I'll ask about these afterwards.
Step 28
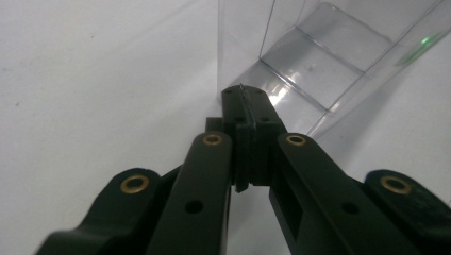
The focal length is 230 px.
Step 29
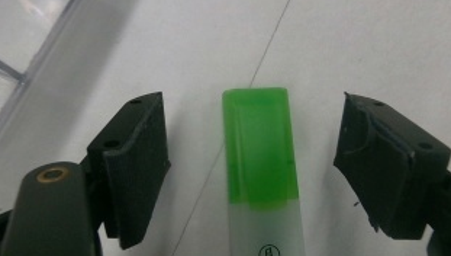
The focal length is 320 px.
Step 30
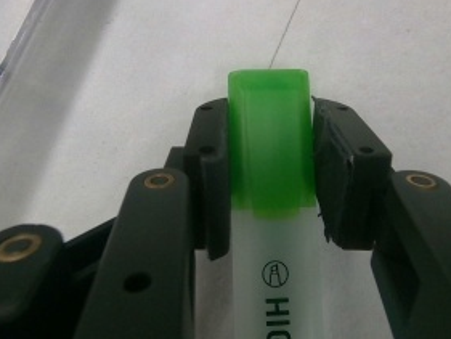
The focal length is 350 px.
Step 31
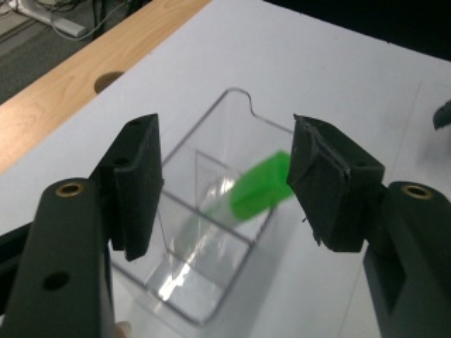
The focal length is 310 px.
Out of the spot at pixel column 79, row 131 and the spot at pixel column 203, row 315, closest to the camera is the spot at pixel column 203, row 315.
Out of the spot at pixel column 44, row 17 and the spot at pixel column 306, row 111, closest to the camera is the spot at pixel column 306, row 111.
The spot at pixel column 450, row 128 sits 0.34 m from the camera.
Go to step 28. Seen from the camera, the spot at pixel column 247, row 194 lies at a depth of 0.12 m.
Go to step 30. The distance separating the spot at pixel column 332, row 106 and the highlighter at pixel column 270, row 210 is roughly 0.03 m.
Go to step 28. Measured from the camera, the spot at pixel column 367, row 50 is 0.16 m away.
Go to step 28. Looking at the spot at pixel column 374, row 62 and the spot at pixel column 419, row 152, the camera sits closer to the spot at pixel column 419, row 152.
